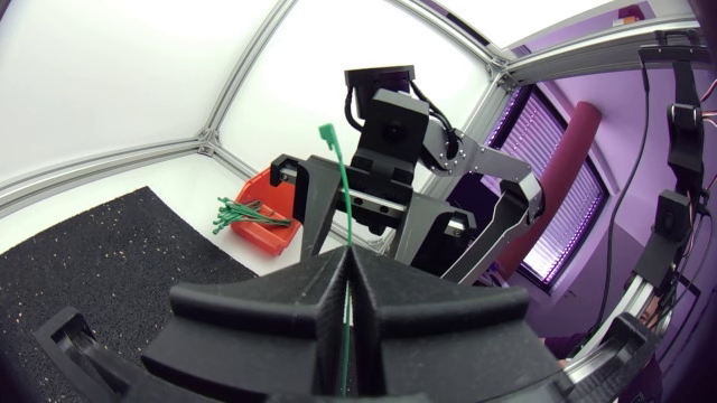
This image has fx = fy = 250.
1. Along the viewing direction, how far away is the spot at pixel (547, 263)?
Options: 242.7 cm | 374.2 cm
242.7 cm
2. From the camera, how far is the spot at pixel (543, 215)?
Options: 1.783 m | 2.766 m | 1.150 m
1.783 m
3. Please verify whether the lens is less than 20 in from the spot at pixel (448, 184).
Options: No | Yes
No
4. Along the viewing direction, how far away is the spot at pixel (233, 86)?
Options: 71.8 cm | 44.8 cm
71.8 cm
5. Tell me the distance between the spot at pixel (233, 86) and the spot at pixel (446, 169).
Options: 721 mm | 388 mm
721 mm
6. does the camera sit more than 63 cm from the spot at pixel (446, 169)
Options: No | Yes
No
